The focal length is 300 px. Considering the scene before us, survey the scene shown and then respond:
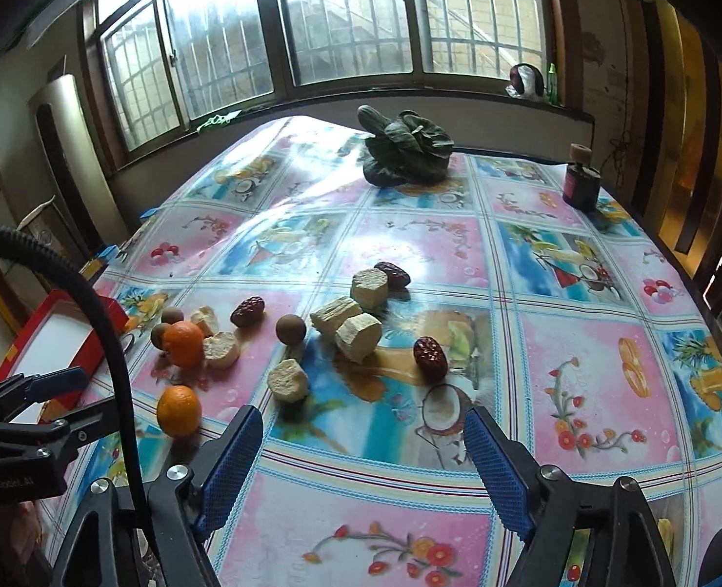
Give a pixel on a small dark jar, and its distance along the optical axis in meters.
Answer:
[581,183], 0.319 meters

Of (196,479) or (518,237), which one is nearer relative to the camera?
(196,479)

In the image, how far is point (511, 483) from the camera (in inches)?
2.53

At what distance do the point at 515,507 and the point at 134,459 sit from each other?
0.10m

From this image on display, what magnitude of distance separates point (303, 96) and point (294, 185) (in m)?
1.11

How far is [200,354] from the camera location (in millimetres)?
196

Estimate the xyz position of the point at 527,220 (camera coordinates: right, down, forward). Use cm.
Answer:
(19.7, -9.2, 31.4)

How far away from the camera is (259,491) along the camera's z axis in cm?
12.9

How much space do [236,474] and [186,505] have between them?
2.4 cm

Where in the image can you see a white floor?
[58,336]

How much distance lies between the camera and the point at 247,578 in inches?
3.52

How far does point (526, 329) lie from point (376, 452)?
0.14 m

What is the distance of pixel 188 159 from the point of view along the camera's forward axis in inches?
52.41

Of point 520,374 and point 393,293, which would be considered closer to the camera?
point 520,374

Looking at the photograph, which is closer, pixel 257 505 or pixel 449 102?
pixel 257 505

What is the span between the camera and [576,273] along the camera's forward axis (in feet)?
0.77

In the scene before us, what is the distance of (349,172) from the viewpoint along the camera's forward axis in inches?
18.37

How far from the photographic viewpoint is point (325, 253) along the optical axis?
291 mm

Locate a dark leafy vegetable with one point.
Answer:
(407, 149)

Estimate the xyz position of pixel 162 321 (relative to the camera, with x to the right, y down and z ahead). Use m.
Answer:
(-0.178, 0.020, 0.226)
